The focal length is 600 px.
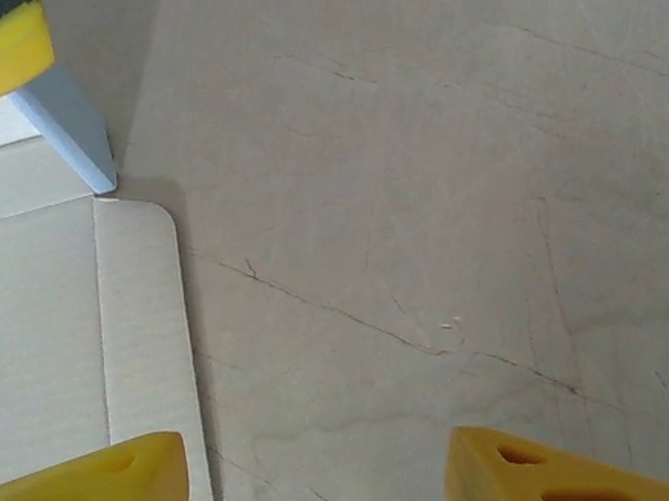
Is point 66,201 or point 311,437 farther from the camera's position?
point 66,201

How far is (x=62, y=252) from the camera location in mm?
196

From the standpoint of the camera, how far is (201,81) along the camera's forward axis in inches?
8.58

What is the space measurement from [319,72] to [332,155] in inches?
1.38

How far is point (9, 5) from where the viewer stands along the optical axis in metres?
0.093

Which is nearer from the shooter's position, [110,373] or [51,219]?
[110,373]

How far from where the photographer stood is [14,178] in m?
0.208

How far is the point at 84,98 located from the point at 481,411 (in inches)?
6.36

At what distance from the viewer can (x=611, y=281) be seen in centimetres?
17.6

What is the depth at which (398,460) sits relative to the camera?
162 millimetres

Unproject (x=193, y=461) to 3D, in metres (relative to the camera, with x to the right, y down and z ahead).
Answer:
(-0.039, 0.059, 0.166)

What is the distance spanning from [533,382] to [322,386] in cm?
5.8

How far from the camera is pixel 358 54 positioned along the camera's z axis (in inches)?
8.50

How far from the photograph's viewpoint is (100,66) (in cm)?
22.6

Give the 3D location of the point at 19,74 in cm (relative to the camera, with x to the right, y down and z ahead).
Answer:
(-6.1, -3.4, 11.1)

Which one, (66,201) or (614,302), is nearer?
(614,302)

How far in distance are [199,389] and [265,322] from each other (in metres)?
0.027

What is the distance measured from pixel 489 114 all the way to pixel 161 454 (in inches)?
6.27

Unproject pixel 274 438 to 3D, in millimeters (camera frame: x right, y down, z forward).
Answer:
(-17, 52, 167)

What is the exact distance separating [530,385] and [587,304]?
0.096 feet

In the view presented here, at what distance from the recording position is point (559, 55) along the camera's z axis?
0.208 metres
